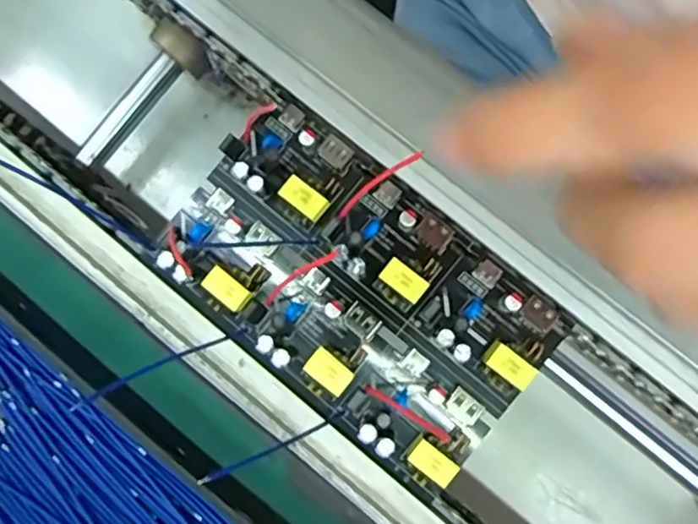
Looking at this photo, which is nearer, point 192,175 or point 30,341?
point 30,341

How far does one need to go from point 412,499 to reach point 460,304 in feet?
0.258

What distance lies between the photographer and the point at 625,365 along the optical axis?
0.777ft

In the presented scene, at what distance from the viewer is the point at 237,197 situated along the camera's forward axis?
252 millimetres

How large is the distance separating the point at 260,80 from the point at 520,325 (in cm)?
15.1

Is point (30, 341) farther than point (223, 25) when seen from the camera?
No

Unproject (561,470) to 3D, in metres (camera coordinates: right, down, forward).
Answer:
(0.119, 0.117, 0.334)

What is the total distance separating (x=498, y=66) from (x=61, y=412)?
0.989 feet

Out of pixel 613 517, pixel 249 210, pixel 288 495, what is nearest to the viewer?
pixel 288 495

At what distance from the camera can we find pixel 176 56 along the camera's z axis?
1.076 ft

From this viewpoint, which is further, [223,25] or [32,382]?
[223,25]

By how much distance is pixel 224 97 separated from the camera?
36.2 centimetres

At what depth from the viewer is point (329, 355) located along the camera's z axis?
23.2 cm

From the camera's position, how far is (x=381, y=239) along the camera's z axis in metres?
0.246

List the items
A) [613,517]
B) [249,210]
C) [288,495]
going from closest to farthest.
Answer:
[288,495], [249,210], [613,517]

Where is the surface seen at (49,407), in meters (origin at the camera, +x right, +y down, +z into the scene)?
(-0.113, 0.055, 0.224)

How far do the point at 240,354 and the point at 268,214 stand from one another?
59 mm

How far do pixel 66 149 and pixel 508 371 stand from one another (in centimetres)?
27.6

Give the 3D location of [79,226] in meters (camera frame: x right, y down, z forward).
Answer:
(-0.112, -0.015, 0.248)

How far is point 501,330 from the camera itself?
9.44 inches

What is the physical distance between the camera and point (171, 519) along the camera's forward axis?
219 millimetres

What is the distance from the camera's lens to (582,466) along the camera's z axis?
0.333 metres

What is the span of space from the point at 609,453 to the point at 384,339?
0.581 ft
